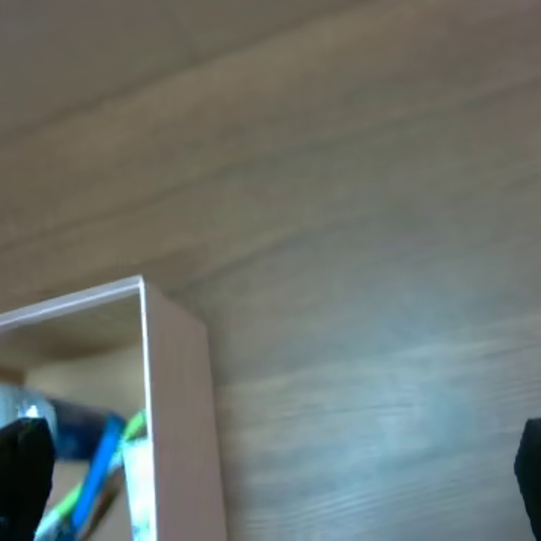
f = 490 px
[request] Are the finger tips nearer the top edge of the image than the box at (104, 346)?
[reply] No
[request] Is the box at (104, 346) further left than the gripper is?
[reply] Yes
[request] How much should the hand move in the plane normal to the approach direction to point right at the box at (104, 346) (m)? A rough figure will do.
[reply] 0.15 meters to the left, then 0.17 meters down
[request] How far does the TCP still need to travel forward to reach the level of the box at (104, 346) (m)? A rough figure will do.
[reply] 0.28 meters
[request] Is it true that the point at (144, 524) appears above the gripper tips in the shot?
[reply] No
